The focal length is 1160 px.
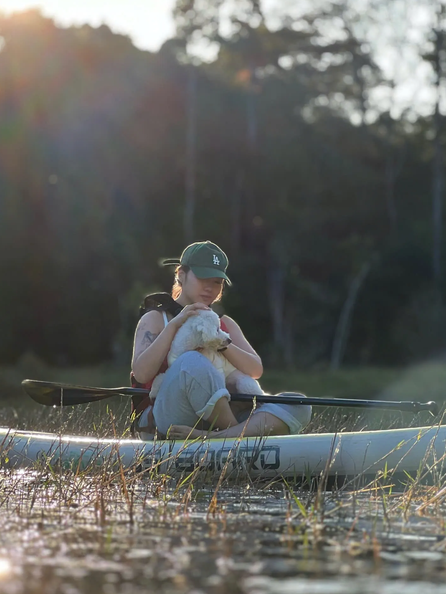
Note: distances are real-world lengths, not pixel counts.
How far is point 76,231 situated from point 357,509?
23.8 metres

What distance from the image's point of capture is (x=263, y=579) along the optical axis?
3.21 metres

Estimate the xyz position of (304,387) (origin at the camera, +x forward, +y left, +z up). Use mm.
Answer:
(19868, -1388, -1535)

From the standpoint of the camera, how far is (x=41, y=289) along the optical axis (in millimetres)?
28251

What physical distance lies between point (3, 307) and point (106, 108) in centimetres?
581

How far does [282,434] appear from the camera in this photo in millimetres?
6065

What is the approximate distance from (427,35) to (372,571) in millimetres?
25928

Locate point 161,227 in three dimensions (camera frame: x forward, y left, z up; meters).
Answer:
(30.14, 1.59, 1.82)

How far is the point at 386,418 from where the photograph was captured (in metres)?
8.96

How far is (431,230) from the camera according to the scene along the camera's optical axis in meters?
30.5

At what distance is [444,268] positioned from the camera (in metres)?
29.1

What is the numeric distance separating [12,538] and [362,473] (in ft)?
6.21

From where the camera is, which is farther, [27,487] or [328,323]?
[328,323]

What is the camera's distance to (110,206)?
2957 centimetres

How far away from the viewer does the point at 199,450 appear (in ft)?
18.3

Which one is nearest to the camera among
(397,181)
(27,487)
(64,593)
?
(64,593)

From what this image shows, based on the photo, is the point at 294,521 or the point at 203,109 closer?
the point at 294,521

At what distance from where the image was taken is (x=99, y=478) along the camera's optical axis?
512cm

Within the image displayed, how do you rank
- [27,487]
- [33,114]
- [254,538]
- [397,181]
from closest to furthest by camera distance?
1. [254,538]
2. [27,487]
3. [33,114]
4. [397,181]

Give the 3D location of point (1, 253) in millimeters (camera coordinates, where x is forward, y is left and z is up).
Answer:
(27250, 5202, 1016)

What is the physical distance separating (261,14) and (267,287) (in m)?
7.17

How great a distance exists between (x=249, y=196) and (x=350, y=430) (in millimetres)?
23160

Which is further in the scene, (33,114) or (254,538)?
(33,114)
